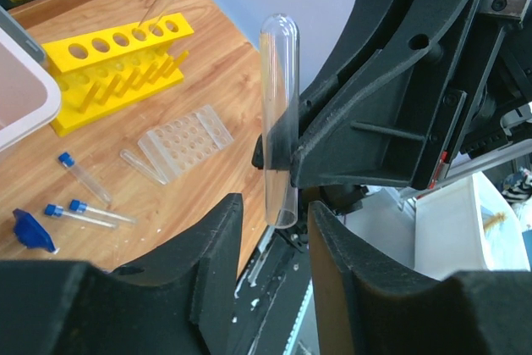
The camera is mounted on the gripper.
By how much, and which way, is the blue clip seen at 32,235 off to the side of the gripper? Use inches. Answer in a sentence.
The off-center distance of the blue clip seen at 32,235 from the gripper centerline is 9.7 inches left.

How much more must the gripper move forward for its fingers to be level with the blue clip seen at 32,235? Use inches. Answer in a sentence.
The gripper's remaining advance to be level with the blue clip seen at 32,235 is 3.4 inches.

